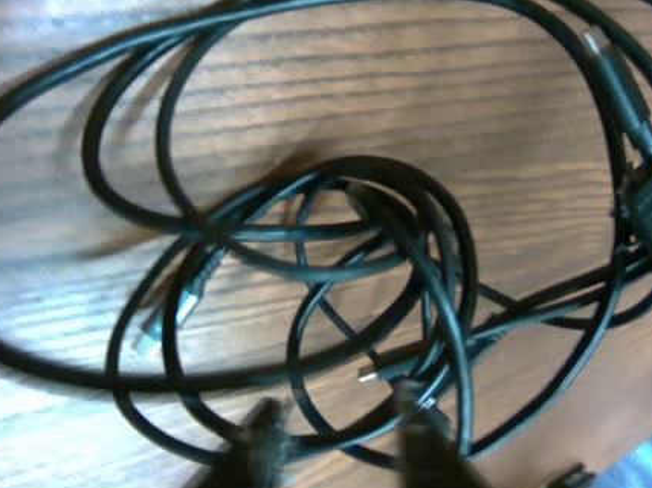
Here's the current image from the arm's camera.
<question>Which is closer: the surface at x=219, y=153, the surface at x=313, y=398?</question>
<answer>The surface at x=219, y=153, I think.</answer>
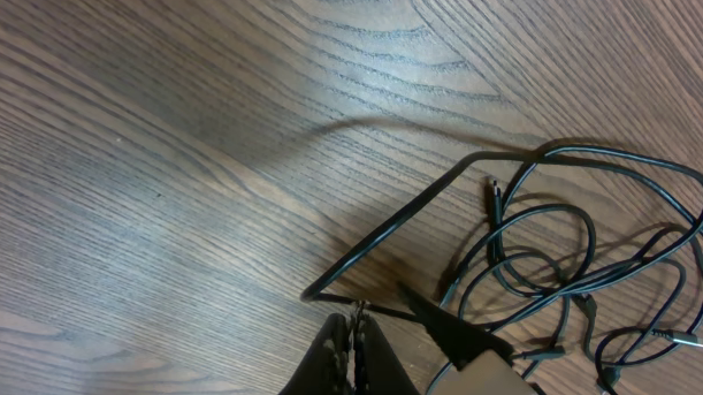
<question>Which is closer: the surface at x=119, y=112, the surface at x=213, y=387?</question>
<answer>The surface at x=119, y=112, I think.</answer>
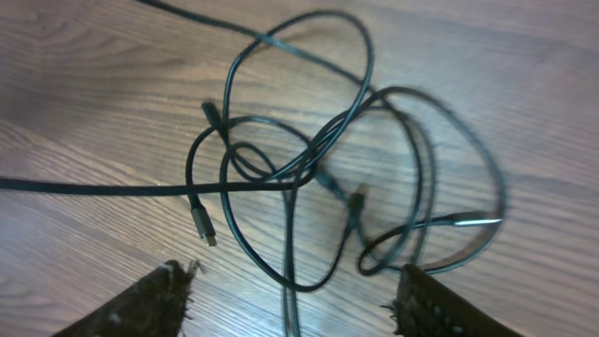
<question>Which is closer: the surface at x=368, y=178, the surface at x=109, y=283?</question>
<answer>The surface at x=368, y=178, I think.</answer>
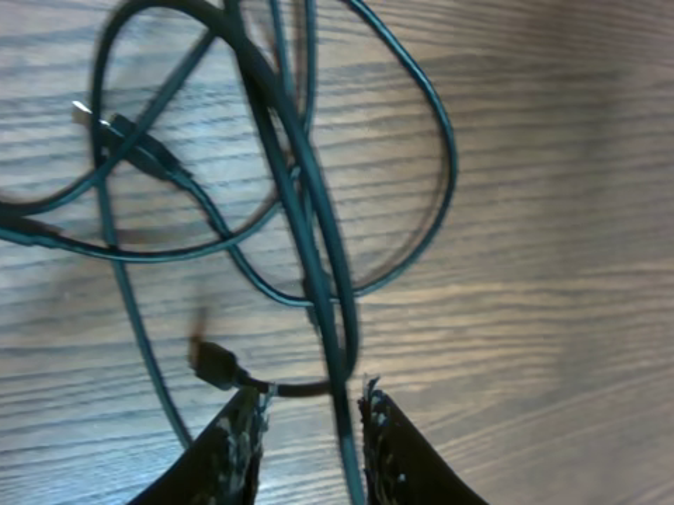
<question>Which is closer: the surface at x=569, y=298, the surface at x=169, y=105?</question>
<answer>The surface at x=169, y=105, I think.</answer>
